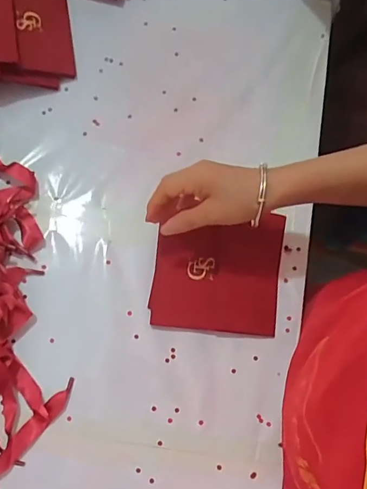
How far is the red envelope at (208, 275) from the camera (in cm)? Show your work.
Edge pixels: (153, 275), (279, 275)
Real span ~ 14.2 cm
Span in the image = 279 - 153 = 126 px
Focal length ~ 420 px
Distance = focal length * real span / span in the image = 420 * 14.2 / 126 = 47.3 cm
